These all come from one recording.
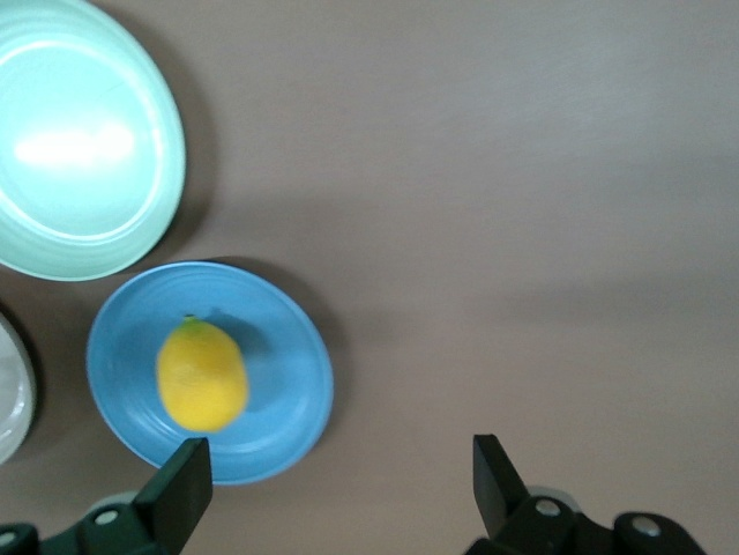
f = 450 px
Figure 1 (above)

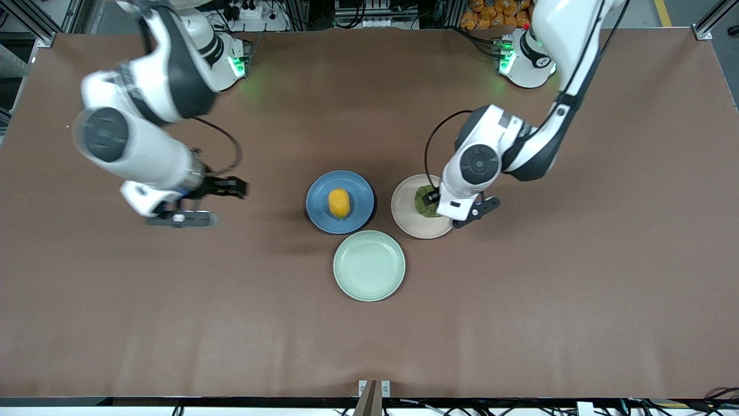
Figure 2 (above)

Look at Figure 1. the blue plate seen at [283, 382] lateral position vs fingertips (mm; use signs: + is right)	-60
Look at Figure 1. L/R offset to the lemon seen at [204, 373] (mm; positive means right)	-107
